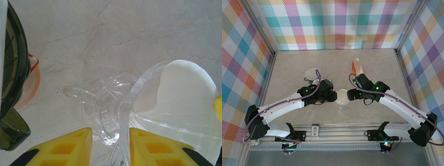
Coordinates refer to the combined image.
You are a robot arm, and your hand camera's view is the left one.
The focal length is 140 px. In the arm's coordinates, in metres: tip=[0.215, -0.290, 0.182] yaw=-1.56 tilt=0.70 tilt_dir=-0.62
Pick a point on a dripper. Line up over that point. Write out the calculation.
Dripper: pixel (113, 106)
Where the gripper would land: (68, 111)
Error right in the picture ≈ 0.088 m
Error up in the picture ≈ 0.006 m
Picture right, in the arm's axes = (cos(yaw), sin(yaw)) = (cos(-1.56), sin(-1.56)) = (0.011, -1.000)
Picture up, in the arm's axes = (-sin(yaw), cos(yaw)) = (1.000, 0.011)
Move = error right * picture right + error up * picture up = 0.088 * (0.011, -1.000) + 0.006 * (1.000, 0.011) = (0.007, -0.088) m
New position = tip + move = (0.215, -0.290) + (0.007, -0.088) = (0.222, -0.378) m
Length of the move = sqrt(0.007^2 + (-0.088)^2) = 0.088 m
Lined up already (within 0.02 m)? 0.088 >= 0.02, so no
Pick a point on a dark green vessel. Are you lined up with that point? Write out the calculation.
Dark green vessel: pixel (10, 86)
Where the gripper would land: (68, 111)
Error right in the picture ≈ -0.059 m
Error up in the picture ≈ 0.032 m
Picture right, in the arm's axes = (cos(yaw), sin(yaw)) = (cos(-1.56), sin(-1.56)) = (0.011, -1.000)
Picture up, in the arm's axes = (-sin(yaw), cos(yaw)) = (1.000, 0.011)
Move = error right * picture right + error up * picture up = -0.059 * (0.011, -1.000) + 0.032 * (1.000, 0.011) = (0.031, 0.059) m
New position = tip + move = (0.215, -0.290) + (0.031, 0.059) = (0.246, -0.231) m
Length of the move = sqrt(0.031^2 + 0.059^2) = 0.067 m
Lined up (within 0.02 m)? 0.067 >= 0.02, so no
